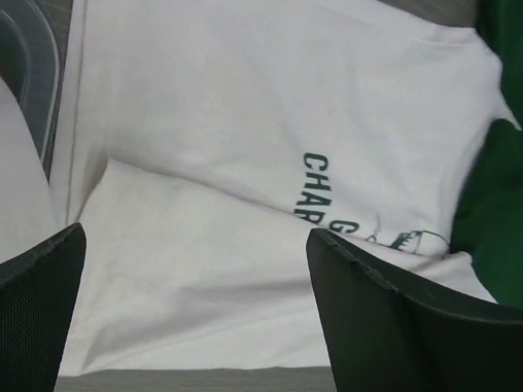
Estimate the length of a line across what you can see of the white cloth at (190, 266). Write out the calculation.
Physical size: about 15.6 cm
Edge pixels: (187, 181), (194, 369)
Size in pixels = sqrt((194 - 187)^2 + (369 - 181)^2) = 188 px
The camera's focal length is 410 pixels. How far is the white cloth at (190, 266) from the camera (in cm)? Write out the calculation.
Depth = focal length * physical size / size in pixels = 410 * 15.6 / 188 = 34.0 cm
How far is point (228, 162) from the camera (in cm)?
31.4
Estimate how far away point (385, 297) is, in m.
0.089
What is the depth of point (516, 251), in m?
0.438
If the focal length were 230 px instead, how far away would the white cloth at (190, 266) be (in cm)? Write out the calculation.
Depth = focal length * physical size / size in pixels = 230 * 15.6 / 188 = 19.1 cm
